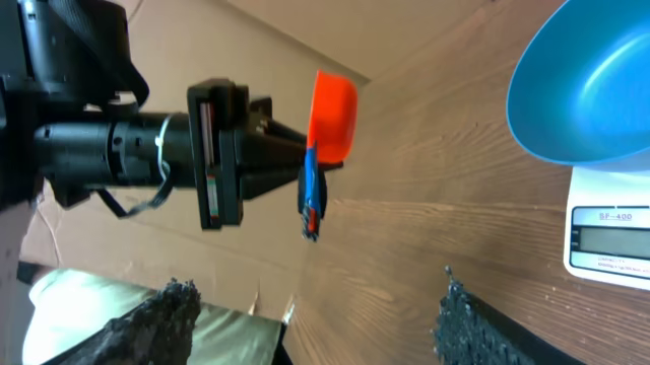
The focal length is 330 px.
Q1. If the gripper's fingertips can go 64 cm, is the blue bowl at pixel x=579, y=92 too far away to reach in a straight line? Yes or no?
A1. No.

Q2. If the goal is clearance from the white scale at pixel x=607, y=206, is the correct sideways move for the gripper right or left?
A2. Left.

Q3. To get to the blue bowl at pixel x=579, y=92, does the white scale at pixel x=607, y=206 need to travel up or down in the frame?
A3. Up.

